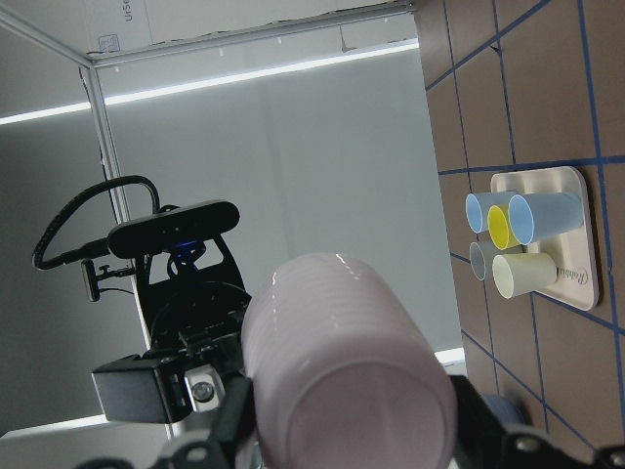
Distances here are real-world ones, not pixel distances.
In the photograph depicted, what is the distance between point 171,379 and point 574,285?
0.688 meters

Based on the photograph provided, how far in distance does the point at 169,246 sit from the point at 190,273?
2.3 cm

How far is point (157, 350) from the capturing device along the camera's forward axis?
265 millimetres

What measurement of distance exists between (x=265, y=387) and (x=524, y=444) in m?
0.068

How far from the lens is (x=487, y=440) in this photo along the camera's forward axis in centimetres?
11.3

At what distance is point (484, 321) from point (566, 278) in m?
0.438

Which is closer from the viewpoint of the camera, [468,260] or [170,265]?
[170,265]

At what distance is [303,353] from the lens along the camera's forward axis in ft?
0.416

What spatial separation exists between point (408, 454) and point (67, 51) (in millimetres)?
1342

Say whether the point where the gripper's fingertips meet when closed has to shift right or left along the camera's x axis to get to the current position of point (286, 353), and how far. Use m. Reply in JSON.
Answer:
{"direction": "left", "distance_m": 0.020}

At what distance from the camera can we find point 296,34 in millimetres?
1315

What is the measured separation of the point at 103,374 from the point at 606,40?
643 millimetres

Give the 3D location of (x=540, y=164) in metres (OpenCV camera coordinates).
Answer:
(0.377, -0.117, 0.757)

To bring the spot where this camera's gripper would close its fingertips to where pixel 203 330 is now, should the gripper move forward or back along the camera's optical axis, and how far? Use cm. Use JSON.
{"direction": "forward", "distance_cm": 10.1}

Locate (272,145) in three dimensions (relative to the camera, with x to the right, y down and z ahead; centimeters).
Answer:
(-16.2, -34.9, 177.3)

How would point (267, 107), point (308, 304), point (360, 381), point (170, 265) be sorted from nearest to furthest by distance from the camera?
point (360, 381)
point (308, 304)
point (170, 265)
point (267, 107)

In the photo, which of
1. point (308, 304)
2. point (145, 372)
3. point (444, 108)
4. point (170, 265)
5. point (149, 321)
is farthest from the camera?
point (444, 108)

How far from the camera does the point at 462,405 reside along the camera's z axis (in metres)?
0.132

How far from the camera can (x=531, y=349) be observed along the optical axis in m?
0.916

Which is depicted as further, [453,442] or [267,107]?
[267,107]

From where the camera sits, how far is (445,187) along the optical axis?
4.139ft

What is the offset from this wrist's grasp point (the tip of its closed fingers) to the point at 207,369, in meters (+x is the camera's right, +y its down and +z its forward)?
(-0.067, 0.012, 0.073)

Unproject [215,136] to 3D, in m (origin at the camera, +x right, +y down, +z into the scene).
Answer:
(-0.382, -0.378, 1.748)

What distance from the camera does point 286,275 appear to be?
18.1 centimetres

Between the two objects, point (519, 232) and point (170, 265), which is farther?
point (519, 232)

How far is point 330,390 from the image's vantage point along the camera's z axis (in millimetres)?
123

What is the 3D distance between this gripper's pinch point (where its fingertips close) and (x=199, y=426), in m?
0.102
